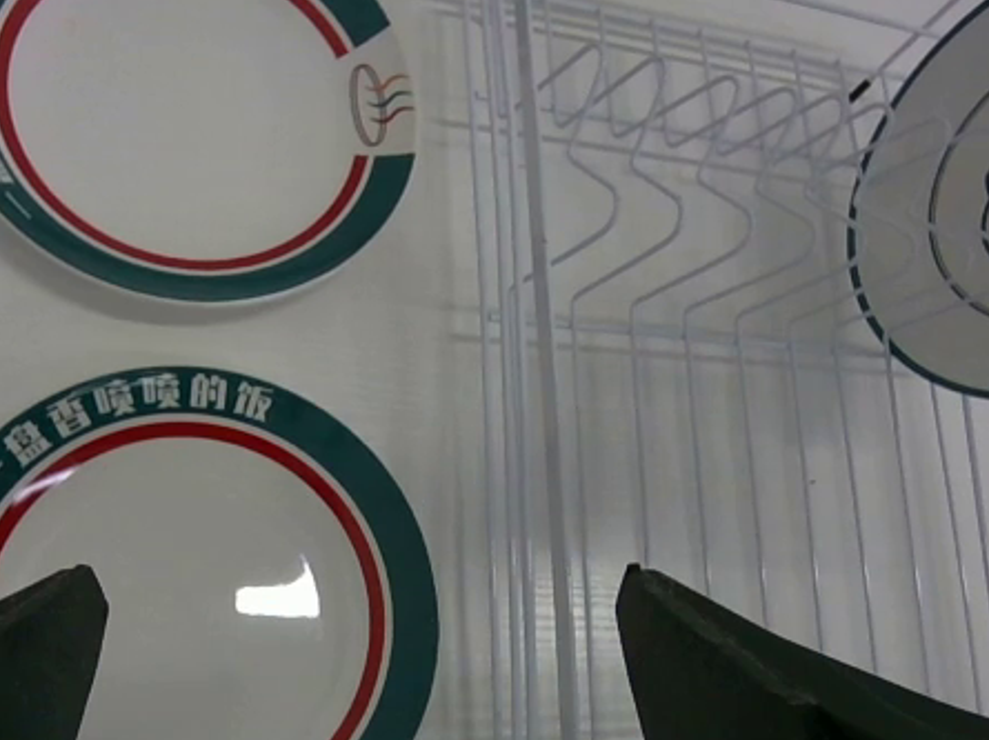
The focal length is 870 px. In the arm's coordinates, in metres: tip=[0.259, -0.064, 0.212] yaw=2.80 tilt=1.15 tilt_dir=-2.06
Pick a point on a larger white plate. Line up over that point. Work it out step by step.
Larger white plate: pixel (250, 541)
Where the gripper would land: (220, 657)
Offset right in the picture ≈ 0.010 m
Offset up in the picture ≈ 0.046 m
Picture right, in the arm's axes = (cos(yaw), sin(yaw)) = (cos(2.80), sin(2.80)) = (-0.942, 0.335)
Picture up, in the arm's axes = (-sin(yaw), cos(yaw)) = (-0.335, -0.942)
Move = offset right × picture right + offset up × picture up = 0.010 × (-0.942, 0.335) + 0.046 × (-0.335, -0.942) = (-0.025, -0.040) m
New position = tip + move = (0.259, -0.064) + (-0.025, -0.040) = (0.234, -0.104) m
Distance to move = √((-0.025)² + (-0.040)²) = 0.047 m
Lined up to begin with (within 0.02 m)? 0.047 ≥ 0.02, so no
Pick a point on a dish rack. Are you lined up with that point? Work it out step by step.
Dish rack: pixel (701, 414)
Where the gripper would land: (220, 657)
Offset right in the picture ≈ 0.231 m
Offset up in the picture ≈ 0.119 m
Picture right, in the arm's axes = (cos(yaw), sin(yaw)) = (cos(2.80), sin(2.80)) = (-0.942, 0.335)
Picture up, in the arm's axes = (-sin(yaw), cos(yaw)) = (-0.335, -0.942)
Move = offset right × picture right + offset up × picture up = 0.231 × (-0.942, 0.335) + 0.119 × (-0.335, -0.942) = (-0.257, -0.035) m
New position = tip + move = (0.259, -0.064) + (-0.257, -0.035) = (0.002, -0.099) m
Distance to move = √((-0.257)² + (-0.035)²) = 0.259 m
Lined up (within 0.02 m)? 0.259 ≥ 0.02, so no
